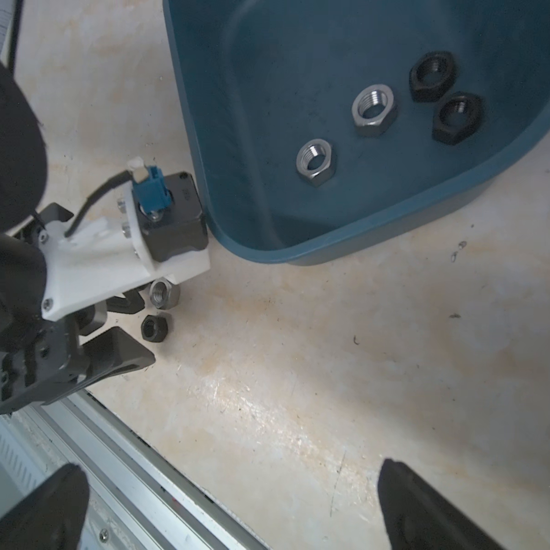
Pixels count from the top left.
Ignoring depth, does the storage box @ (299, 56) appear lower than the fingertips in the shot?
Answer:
No.
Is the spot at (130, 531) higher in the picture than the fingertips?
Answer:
No.
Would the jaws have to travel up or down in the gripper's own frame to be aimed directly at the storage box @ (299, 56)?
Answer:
Up.
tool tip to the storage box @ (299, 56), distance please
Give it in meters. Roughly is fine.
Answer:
Roughly 0.25 m.
